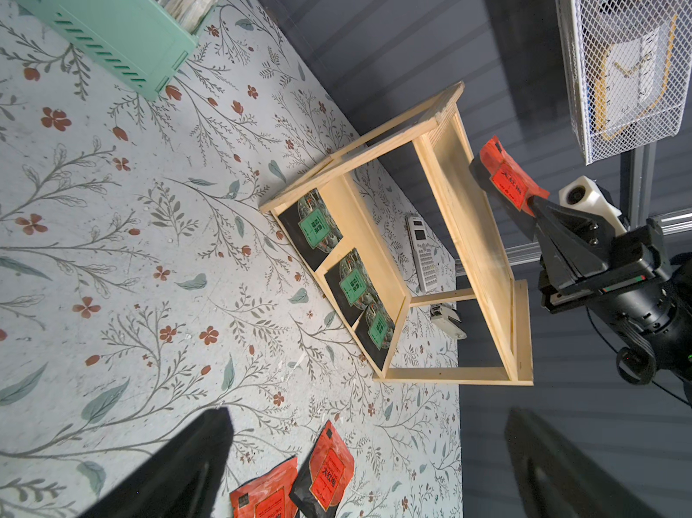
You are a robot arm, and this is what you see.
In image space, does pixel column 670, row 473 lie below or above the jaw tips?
below
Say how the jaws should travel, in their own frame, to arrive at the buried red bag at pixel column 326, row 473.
4.7 cm to the left, 29.3 cm down and 14.4 cm forward
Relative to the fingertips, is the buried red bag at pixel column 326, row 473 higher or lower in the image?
lower
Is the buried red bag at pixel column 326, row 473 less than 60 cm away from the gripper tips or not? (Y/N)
Y
